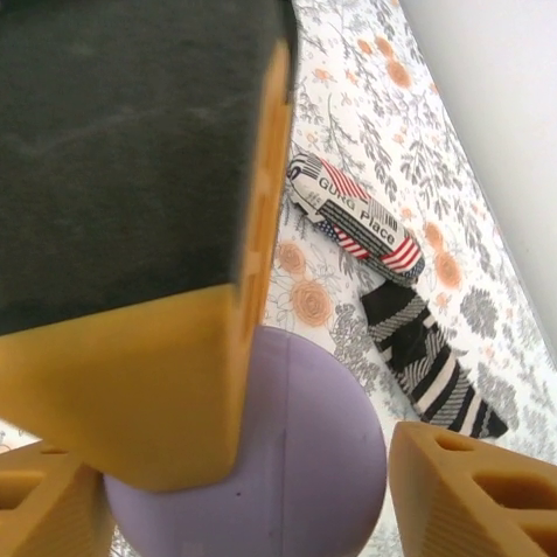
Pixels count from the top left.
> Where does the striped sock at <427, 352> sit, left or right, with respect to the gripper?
right
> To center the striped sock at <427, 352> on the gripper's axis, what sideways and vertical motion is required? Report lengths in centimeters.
right: 16.0; down: 17.5
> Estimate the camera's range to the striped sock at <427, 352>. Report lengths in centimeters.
42.2
